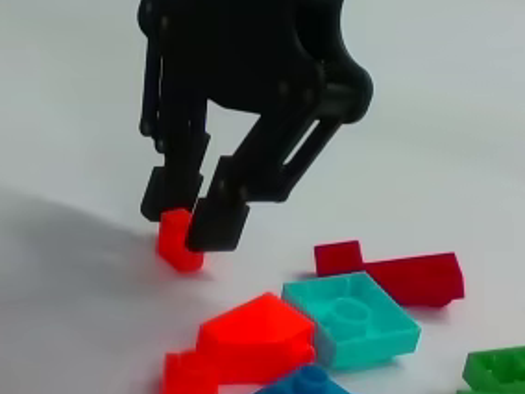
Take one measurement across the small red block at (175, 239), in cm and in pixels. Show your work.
Physical size ≈ 2.2 cm
Opposite edges: (168, 211), (185, 275)
Size in pixels = √((185 - 168)² + (275 - 211)²) = 66 px
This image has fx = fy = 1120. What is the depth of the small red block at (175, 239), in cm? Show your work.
Distance from the camera = focal length · physical size / size in pixels = 1120 · 2.2 / 66 = 37.3 cm
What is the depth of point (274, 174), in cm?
34.9
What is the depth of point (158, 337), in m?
0.345
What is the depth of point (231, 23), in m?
0.331
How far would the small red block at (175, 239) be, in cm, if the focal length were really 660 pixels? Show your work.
Distance from the camera = focal length · physical size / size in pixels = 660 · 2.2 / 66 = 22.0 cm
